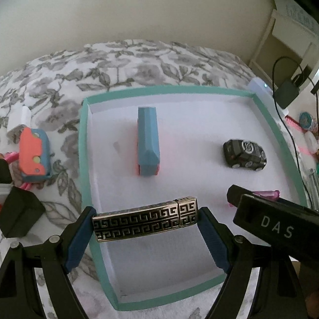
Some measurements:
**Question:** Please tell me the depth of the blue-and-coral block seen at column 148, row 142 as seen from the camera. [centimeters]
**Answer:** Approx. 12.7 centimeters.

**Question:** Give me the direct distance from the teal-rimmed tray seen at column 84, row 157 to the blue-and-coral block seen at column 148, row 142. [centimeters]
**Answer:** Approx. 6.3 centimeters.

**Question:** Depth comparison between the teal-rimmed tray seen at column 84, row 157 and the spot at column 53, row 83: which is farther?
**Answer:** The spot at column 53, row 83.

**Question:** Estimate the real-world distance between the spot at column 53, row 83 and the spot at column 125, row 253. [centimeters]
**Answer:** Approx. 30.8 centimeters.

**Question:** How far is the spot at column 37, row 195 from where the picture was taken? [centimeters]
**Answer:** Approx. 12.9 centimeters.

